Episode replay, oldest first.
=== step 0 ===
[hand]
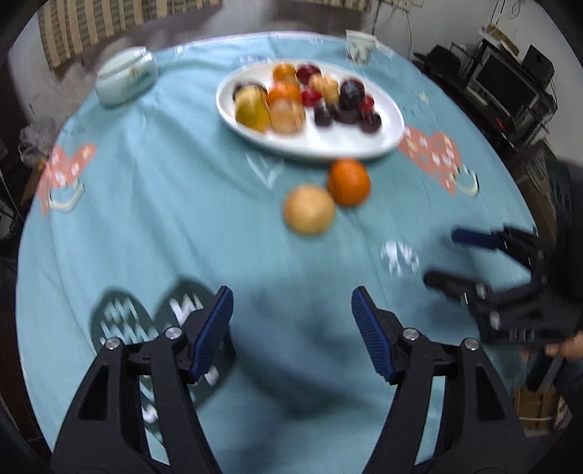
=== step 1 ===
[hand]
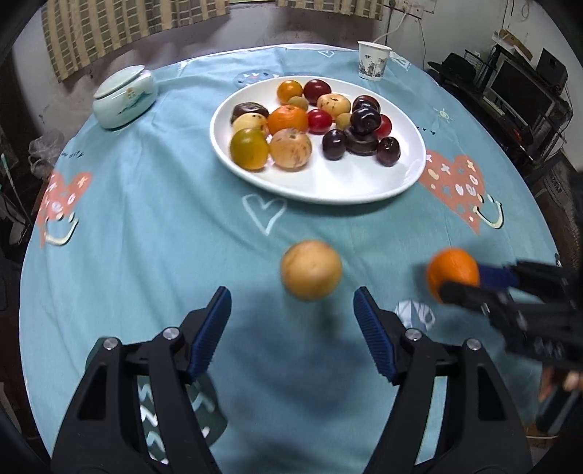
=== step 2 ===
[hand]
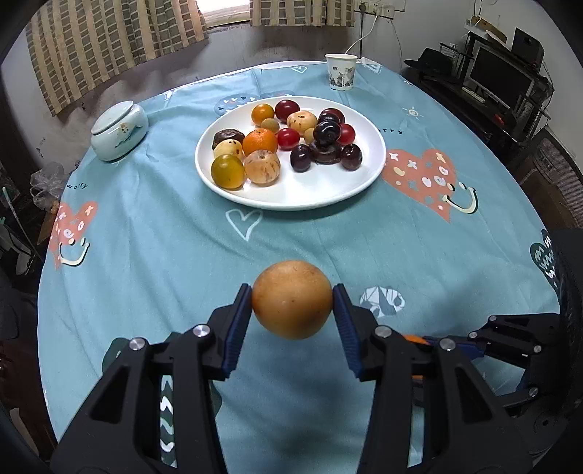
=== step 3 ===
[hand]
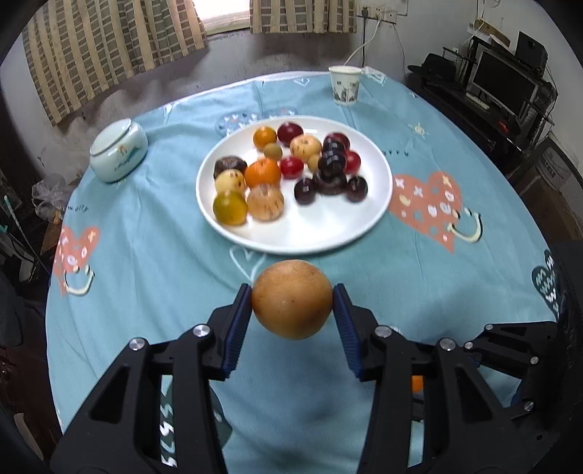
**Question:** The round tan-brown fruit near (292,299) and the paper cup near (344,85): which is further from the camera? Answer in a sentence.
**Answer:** The paper cup, it's more distant.

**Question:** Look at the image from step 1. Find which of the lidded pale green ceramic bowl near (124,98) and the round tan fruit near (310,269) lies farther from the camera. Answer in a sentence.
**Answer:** That would be the lidded pale green ceramic bowl.

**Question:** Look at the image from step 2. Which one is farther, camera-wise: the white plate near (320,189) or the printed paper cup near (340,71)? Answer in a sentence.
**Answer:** I think the printed paper cup.

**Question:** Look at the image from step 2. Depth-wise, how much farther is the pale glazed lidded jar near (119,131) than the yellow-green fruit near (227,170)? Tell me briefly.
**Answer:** by 6.1 centimetres

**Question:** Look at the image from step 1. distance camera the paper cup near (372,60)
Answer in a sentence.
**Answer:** I'd say 33.1 centimetres.

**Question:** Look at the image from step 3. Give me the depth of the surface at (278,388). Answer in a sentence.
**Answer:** Its depth is about 17.0 centimetres.

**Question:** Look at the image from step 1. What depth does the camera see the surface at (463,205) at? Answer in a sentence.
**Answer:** It's roughly 22.2 centimetres from the lens.

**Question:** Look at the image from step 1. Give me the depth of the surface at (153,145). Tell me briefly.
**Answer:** Close to 24.4 centimetres.

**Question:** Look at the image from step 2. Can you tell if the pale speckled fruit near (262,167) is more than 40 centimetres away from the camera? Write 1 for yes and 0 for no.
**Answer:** 0

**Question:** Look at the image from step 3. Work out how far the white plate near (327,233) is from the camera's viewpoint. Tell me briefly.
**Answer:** 24.9 centimetres from the camera.

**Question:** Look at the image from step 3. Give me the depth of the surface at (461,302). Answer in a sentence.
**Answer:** It's 19.9 centimetres away.

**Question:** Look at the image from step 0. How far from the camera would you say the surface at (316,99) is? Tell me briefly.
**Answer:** Approximately 26.3 centimetres.

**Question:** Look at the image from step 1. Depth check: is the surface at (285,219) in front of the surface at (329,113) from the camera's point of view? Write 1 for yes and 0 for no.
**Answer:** 1

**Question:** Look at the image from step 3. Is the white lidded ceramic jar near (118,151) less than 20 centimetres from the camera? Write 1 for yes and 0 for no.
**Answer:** 0

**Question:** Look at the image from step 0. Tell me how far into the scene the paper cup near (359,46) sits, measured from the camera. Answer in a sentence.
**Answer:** The camera is 34.4 centimetres from the paper cup near (359,46).

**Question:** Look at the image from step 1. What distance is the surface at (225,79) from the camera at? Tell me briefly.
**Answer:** Somewhere near 33.4 centimetres.

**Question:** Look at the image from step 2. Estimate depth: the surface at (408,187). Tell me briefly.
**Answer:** 26.5 centimetres, roughly.

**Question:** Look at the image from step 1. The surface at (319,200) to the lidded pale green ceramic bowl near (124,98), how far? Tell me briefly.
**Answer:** Around 36.0 centimetres.

